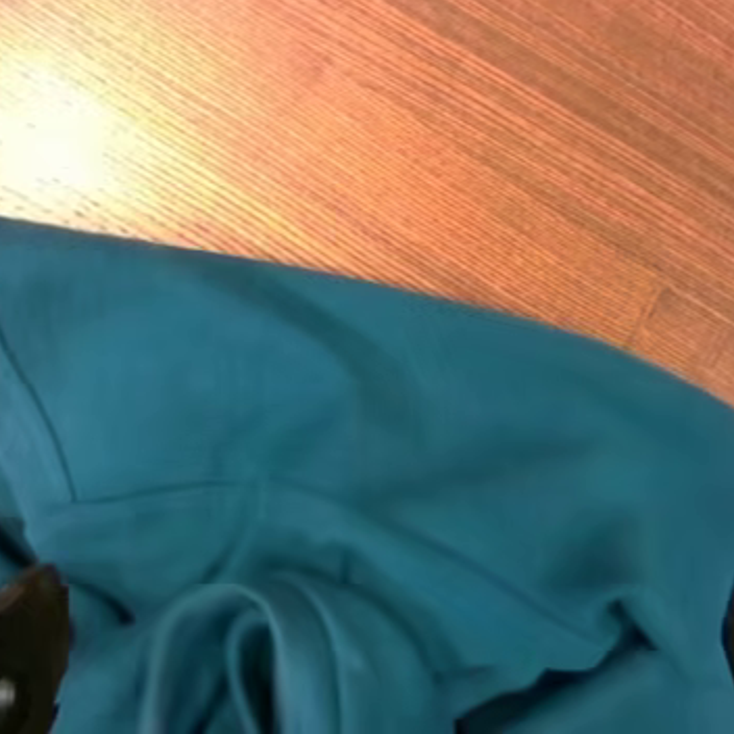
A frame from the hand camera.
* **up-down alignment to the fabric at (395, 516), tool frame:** 8.8 centimetres down
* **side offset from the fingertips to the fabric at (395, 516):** 0.3 centimetres to the left
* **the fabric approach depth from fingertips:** 12.7 centimetres
